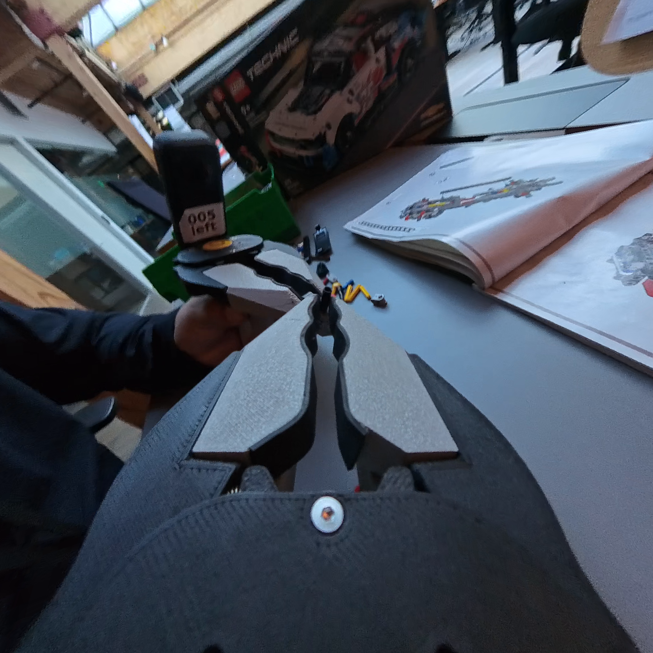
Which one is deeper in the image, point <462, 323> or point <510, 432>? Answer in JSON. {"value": "point <462, 323>"}
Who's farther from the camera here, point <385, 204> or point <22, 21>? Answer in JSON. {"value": "point <22, 21>"}
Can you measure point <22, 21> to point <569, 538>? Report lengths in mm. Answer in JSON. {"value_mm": 5997}
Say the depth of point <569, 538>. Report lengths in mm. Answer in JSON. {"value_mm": 111}
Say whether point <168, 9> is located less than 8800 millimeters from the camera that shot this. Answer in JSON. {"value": true}
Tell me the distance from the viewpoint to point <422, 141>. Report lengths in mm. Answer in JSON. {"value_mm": 519}
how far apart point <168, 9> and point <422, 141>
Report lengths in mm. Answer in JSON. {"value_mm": 7500}
